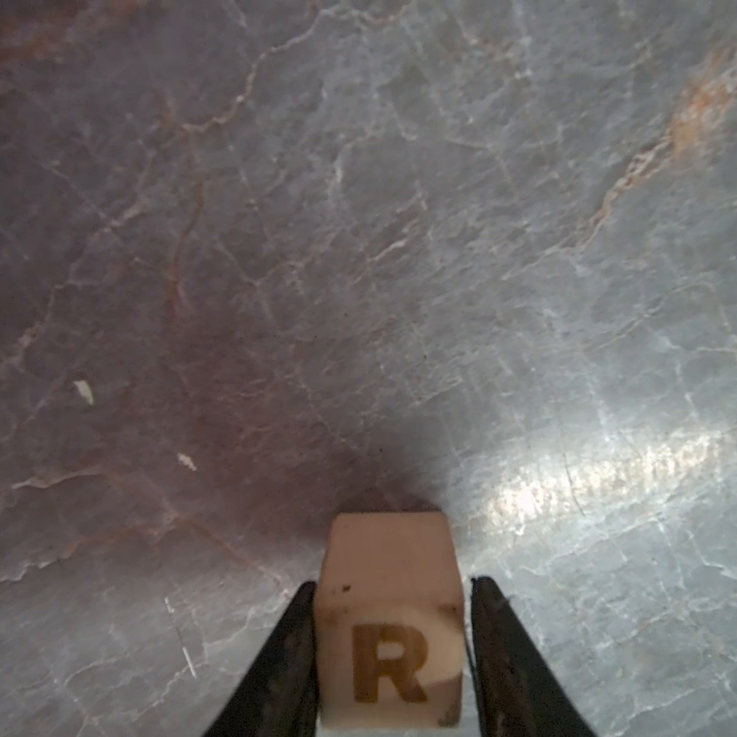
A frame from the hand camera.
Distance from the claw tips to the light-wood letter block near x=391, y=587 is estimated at 0.015 metres.
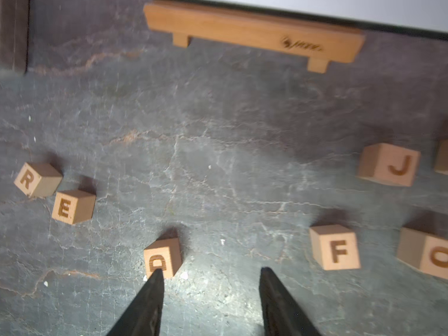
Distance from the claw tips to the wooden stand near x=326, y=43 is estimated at 0.185 metres.
